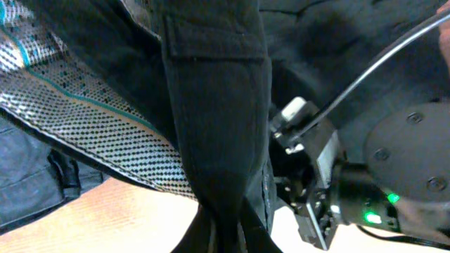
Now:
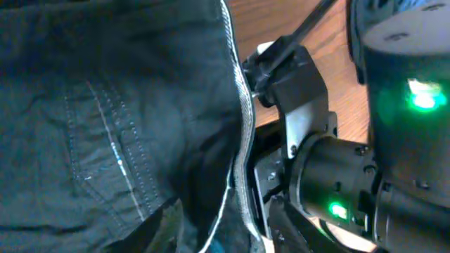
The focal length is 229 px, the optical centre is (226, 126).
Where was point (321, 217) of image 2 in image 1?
moved
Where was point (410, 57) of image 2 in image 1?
moved
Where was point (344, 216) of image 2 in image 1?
moved
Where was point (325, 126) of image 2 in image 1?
moved
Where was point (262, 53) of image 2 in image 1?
moved
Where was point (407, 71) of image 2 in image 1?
moved
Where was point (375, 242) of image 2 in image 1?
moved
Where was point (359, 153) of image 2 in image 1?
moved
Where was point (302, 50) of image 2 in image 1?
moved
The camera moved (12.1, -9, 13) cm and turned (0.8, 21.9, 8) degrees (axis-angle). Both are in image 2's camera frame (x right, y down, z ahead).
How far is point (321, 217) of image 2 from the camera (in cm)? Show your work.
In image 1: it moved, so can't triangulate
Depth by eye: about 14.4 cm
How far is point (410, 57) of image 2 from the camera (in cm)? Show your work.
In image 1: it moved, so can't triangulate
Depth by eye: about 6.4 cm
